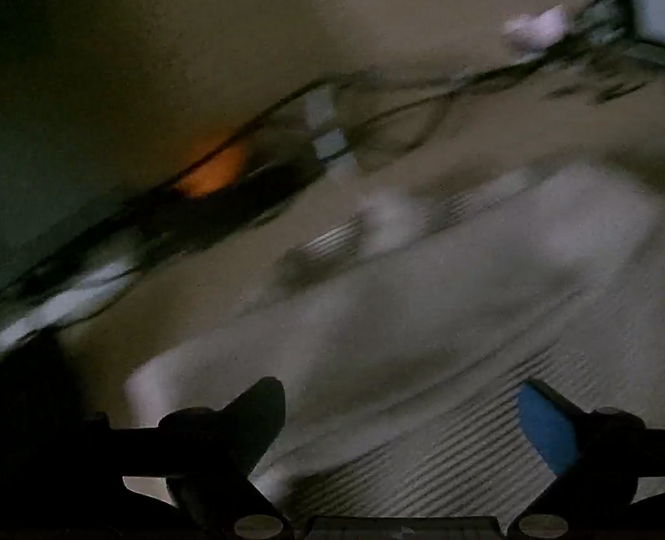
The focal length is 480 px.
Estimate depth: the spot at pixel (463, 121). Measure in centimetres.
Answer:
About 40.2 cm from the camera.
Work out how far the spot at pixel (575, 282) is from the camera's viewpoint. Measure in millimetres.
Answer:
About 208 mm from the camera.
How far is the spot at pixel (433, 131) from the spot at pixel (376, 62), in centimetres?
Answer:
About 8.5 cm.
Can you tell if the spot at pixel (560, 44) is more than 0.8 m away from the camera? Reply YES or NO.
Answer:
NO
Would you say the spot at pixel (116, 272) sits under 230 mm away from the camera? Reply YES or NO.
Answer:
NO
